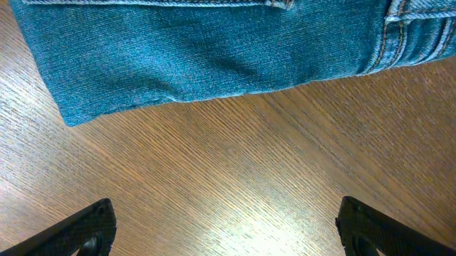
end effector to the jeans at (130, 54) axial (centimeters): 4.7
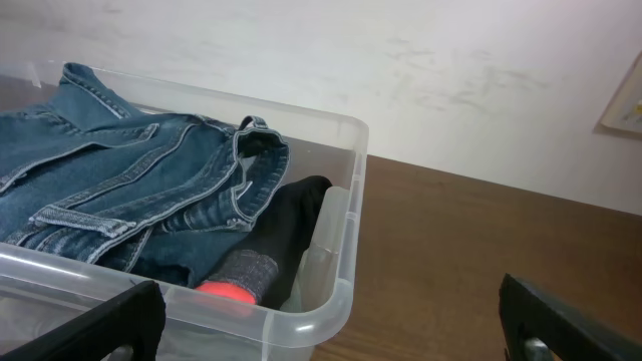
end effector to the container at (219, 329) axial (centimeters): 2.0
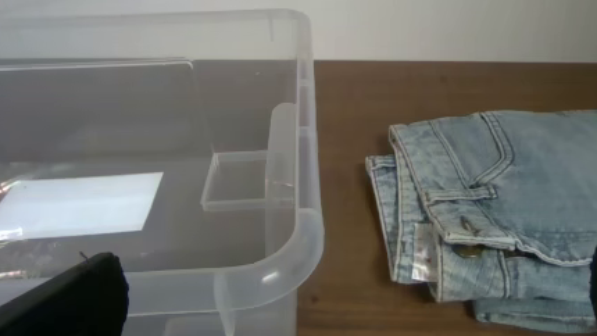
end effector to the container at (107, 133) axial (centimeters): 28.5
